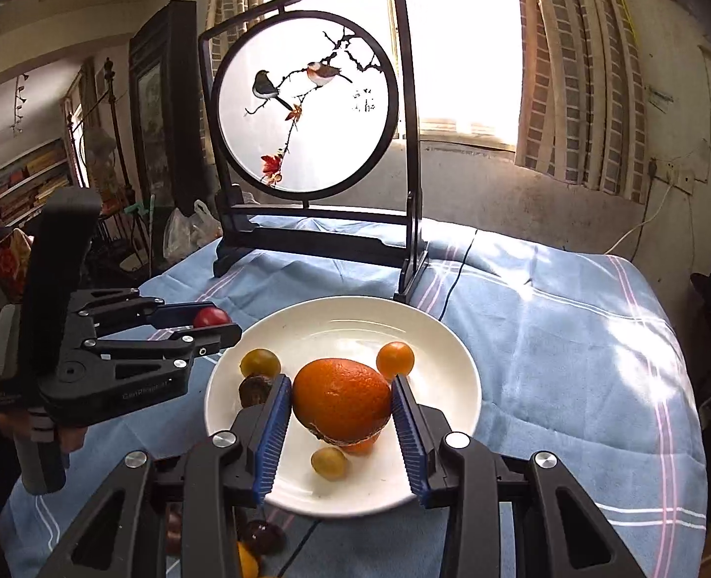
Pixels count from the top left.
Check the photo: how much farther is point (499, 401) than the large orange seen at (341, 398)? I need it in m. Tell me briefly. Point (499, 401) sits 0.159 meters further back.
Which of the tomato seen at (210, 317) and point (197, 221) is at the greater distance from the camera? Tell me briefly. I think point (197, 221).
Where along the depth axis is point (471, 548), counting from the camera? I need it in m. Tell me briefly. It's 0.040 meters away.
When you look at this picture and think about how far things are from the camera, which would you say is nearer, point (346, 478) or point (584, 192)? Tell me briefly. Point (346, 478), I think.
